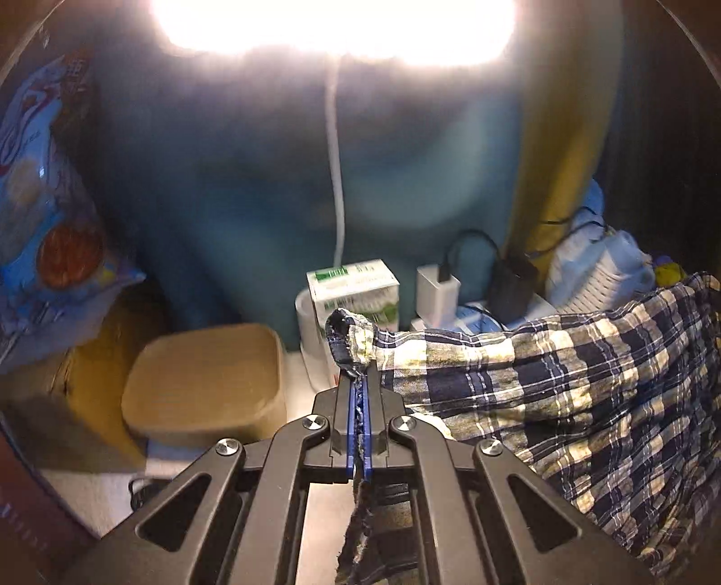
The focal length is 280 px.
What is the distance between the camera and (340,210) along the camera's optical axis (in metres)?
0.212

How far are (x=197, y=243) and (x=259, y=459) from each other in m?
0.206

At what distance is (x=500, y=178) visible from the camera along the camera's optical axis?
18.3cm

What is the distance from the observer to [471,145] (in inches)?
6.19

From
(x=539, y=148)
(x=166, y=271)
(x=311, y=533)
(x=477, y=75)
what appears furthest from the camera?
(x=166, y=271)

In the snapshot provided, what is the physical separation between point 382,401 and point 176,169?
0.209m

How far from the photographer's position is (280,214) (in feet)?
0.679

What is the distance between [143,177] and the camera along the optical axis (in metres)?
0.162

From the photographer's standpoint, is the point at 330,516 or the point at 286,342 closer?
the point at 330,516

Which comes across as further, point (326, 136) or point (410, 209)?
point (410, 209)

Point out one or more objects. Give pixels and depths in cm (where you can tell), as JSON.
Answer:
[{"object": "tan lidded box", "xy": [203, 383], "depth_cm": 20.3}, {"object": "bright lamp", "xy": [333, 22]}, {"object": "power strip", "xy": [450, 293], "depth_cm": 26.1}, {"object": "green-and-white carton", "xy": [355, 293], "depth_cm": 19.7}, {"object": "plaid pants", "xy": [563, 396]}]

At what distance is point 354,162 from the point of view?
0.175 m

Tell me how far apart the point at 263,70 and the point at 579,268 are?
338 millimetres

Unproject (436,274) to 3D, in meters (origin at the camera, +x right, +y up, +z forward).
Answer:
(0.078, 0.024, 0.264)

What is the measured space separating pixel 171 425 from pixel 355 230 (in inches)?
8.90

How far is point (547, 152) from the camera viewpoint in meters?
0.192

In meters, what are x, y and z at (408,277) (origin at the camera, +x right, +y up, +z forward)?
(0.051, 0.021, 0.270)

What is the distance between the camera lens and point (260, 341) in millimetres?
243
